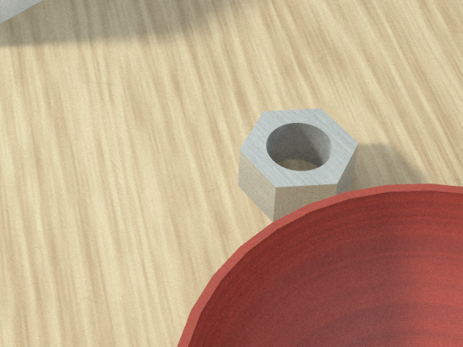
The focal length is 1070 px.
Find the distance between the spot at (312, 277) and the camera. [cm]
That's 35 centimetres.
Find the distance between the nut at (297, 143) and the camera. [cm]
That's 41 centimetres.
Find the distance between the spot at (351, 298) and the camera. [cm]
That's 35 centimetres.
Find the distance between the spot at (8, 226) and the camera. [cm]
That's 39 centimetres.
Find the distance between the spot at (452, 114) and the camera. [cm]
That's 44 centimetres.
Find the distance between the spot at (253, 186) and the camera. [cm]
That's 40 centimetres.
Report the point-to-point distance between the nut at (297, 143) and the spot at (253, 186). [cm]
About 3 centimetres apart.
